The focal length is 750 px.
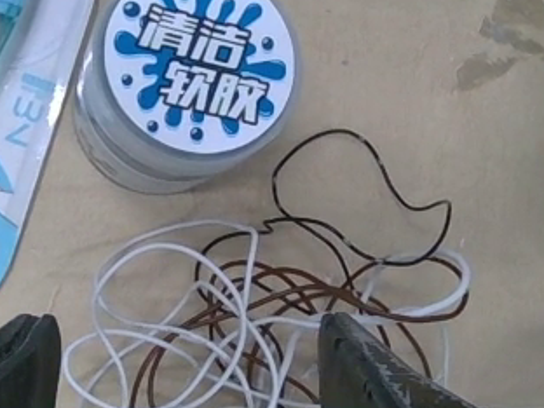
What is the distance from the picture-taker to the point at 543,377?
0.331 meters

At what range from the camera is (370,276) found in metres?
0.309

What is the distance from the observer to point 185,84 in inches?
8.66

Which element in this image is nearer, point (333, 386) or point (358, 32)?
point (333, 386)

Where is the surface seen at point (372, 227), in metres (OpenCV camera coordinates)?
(0.041, 0.010, 0.312)

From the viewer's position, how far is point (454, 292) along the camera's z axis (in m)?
0.320

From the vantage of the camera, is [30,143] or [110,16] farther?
[30,143]

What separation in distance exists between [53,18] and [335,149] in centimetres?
12.2

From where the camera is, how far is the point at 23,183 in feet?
0.870

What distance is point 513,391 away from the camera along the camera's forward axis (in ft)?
1.067

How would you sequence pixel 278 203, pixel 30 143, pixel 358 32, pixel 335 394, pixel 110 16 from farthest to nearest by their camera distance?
1. pixel 358 32
2. pixel 278 203
3. pixel 30 143
4. pixel 110 16
5. pixel 335 394

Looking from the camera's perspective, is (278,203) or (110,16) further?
(278,203)

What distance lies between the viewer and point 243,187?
0.295m

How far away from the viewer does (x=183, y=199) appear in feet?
0.941

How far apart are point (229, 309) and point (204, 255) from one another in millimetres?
23

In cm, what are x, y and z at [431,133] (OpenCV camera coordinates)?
(6.8, -3.0, 32.6)

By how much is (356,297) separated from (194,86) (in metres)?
0.120

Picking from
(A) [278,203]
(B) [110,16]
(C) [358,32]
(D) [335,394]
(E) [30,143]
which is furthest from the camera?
(C) [358,32]

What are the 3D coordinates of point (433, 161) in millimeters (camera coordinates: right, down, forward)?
(68, -18, 324)

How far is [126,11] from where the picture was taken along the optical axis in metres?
0.216

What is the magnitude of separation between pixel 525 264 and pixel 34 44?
225mm

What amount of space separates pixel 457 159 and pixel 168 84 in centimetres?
15.7
